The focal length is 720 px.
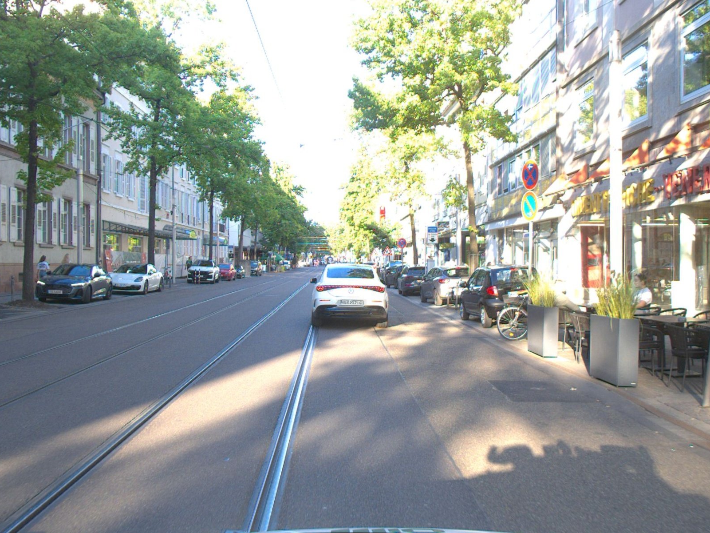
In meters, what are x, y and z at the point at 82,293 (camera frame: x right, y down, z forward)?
(-10.18, 0.97, 26.67)

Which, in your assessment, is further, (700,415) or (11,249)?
(11,249)

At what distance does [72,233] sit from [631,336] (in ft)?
118

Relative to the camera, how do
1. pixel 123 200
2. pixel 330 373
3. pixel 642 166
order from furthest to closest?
pixel 123 200
pixel 642 166
pixel 330 373

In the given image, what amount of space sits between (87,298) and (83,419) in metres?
21.7

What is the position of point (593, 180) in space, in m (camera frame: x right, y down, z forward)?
(6.52, -2.24, 19.60)

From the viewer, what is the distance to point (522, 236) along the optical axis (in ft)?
108

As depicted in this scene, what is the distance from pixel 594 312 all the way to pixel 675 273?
386 inches

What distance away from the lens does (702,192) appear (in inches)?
659

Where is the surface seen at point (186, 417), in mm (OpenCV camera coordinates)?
(-1629, 1390, 6918)

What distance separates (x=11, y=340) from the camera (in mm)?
13603

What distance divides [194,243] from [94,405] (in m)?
69.1

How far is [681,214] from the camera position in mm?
18179

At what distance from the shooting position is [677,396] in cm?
828

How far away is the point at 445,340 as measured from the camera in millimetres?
14569

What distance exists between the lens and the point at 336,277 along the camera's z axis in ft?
53.3

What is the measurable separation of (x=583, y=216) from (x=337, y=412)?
1953 cm

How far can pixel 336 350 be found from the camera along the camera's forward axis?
1249cm

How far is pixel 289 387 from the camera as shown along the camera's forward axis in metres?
8.68

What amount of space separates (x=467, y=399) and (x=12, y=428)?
15.2 feet

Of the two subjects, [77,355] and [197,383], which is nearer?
[197,383]

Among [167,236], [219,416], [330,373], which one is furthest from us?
[167,236]

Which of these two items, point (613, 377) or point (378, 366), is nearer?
point (613, 377)
